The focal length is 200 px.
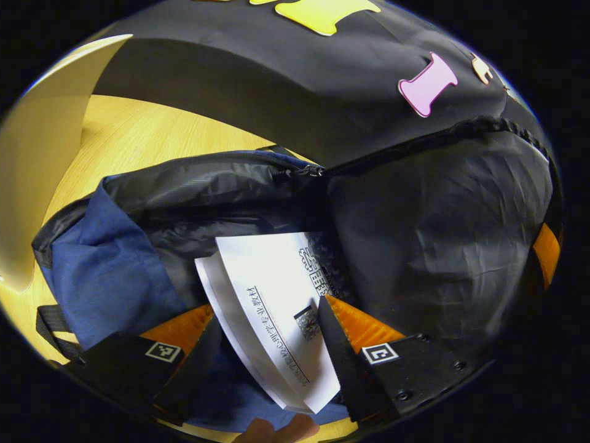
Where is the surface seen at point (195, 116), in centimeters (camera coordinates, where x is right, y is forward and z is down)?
(-19.5, 30.3, -24.6)

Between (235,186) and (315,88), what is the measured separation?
344 mm

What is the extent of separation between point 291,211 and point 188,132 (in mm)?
257

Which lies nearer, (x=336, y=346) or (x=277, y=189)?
(x=336, y=346)

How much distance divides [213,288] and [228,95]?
0.392 meters

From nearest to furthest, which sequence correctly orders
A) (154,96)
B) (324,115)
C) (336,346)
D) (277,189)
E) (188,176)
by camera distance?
(336,346) < (188,176) < (277,189) < (154,96) < (324,115)

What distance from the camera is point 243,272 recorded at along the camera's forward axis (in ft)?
0.365

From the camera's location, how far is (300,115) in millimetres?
379

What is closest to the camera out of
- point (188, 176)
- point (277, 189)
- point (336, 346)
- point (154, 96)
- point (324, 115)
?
point (336, 346)

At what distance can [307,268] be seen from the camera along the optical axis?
6.06 inches

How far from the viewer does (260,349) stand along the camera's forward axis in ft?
0.310

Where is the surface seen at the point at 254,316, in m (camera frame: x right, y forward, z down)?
(-0.023, 0.101, 0.064)

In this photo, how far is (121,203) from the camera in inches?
3.64

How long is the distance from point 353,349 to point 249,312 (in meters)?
0.064

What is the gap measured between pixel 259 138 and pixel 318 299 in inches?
16.18

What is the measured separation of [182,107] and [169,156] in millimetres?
181

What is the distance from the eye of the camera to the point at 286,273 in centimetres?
13.6

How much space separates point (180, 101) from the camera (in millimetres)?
267

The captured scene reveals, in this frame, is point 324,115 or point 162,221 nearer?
point 162,221

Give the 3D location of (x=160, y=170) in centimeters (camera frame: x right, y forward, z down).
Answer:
(-9.4, 11.0, -4.3)

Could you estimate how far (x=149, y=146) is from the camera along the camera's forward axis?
7.79 inches

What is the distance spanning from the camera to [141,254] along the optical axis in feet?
0.333

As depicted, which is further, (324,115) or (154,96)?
(324,115)
